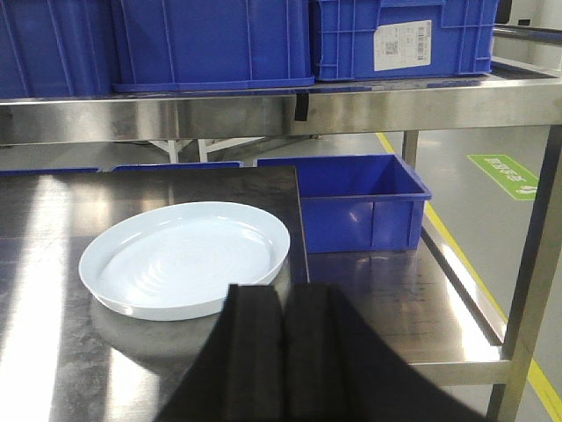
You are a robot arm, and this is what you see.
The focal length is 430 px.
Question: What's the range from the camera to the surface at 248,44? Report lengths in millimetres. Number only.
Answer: 736

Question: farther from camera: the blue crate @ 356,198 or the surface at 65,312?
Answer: blue crate @ 356,198

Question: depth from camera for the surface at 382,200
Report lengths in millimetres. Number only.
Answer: 1084

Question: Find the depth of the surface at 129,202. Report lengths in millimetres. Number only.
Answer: 532

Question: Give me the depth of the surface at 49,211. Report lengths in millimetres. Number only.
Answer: 520

